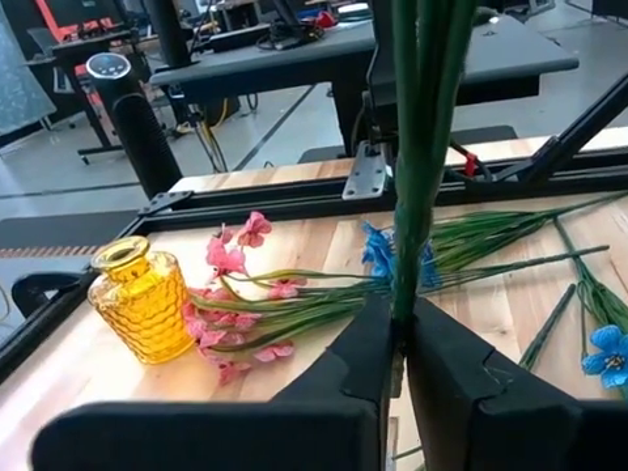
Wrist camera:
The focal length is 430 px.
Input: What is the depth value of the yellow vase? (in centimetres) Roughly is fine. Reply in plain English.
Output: About 33 cm from the camera.
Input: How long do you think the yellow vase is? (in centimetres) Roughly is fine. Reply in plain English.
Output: I'd guess 11 cm.
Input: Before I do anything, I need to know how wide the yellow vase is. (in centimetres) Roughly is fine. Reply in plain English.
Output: That'd be about 7 cm.
